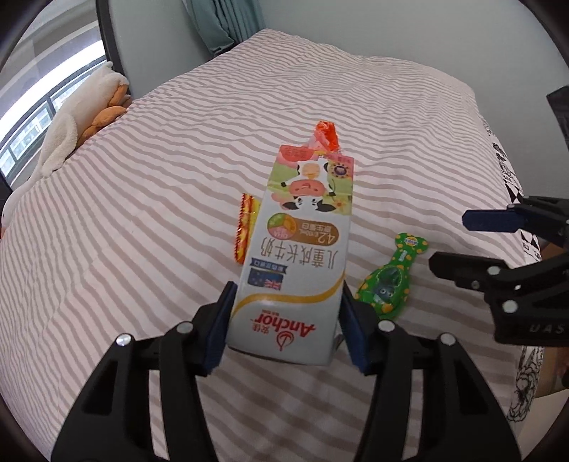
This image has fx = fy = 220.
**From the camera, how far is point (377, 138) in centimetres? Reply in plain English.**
Roughly 33.7 cm.

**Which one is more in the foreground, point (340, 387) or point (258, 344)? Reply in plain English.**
Going with point (258, 344).

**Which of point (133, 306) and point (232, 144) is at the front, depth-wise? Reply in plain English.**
Point (133, 306) is in front.

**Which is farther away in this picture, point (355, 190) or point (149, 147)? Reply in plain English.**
Point (149, 147) is deeper.

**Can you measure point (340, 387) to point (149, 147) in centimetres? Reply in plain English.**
It comes to 47.7 cm.

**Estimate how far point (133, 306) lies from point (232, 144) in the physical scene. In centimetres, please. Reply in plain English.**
Around 27.7 cm.

